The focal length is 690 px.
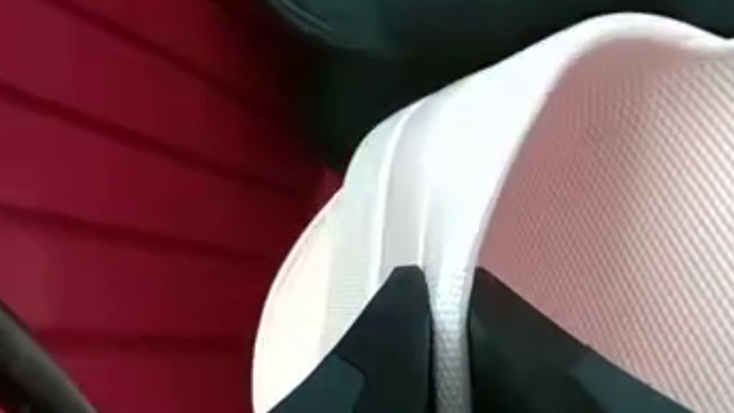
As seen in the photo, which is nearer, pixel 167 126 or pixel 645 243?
pixel 645 243

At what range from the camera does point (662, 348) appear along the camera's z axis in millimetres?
142

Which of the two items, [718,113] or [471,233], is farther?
[718,113]

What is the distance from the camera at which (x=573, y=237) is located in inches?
5.63

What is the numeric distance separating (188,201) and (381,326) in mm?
171

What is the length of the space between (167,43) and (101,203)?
0.061m

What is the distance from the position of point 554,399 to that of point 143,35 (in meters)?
0.200

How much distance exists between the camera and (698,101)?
140 millimetres

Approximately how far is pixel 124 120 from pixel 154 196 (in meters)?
0.027

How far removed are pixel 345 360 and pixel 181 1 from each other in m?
0.200

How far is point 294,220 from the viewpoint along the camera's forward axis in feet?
0.948

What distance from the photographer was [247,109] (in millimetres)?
266

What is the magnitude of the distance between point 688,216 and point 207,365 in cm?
16.7

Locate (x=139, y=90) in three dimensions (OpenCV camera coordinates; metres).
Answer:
(-0.074, -0.038, 0.223)

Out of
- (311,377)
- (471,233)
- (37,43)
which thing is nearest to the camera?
(311,377)

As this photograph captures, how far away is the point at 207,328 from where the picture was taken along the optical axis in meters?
0.244

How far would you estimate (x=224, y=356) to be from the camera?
0.819ft

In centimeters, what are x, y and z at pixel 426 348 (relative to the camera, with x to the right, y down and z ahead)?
(0.7, 1.6, 7.7)

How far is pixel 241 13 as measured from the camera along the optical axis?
0.266m

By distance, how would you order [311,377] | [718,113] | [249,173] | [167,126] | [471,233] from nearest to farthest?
[311,377] < [471,233] < [718,113] < [167,126] < [249,173]

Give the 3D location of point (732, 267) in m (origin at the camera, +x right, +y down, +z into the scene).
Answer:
(0.074, 0.012, 0.137)

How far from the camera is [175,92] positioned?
23.6 cm
